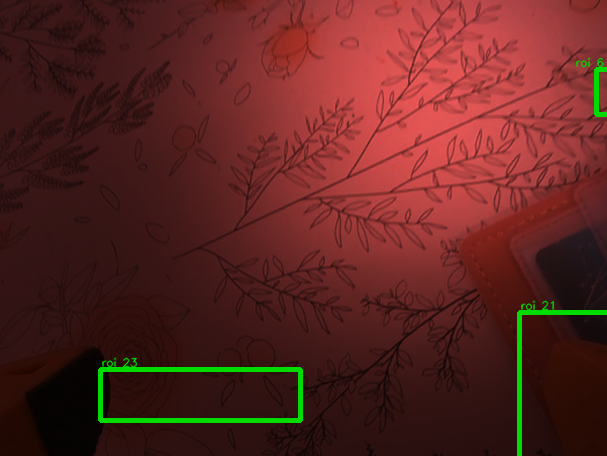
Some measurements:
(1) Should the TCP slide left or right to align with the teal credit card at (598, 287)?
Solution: right
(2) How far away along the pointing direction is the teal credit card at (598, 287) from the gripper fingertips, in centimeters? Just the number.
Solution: 2.3
